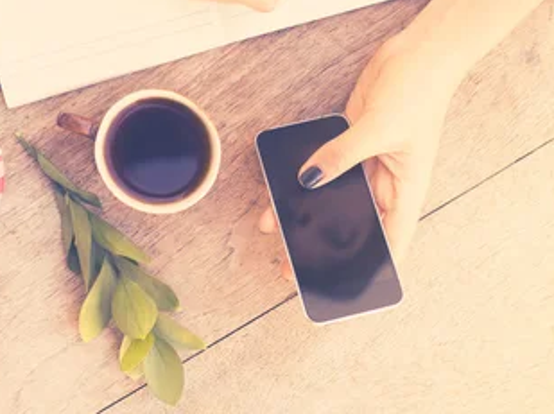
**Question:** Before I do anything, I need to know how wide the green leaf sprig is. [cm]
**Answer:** 4.9 centimeters

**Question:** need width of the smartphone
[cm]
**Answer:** 6.4 centimeters

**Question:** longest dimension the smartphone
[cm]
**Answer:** 13.2 centimeters

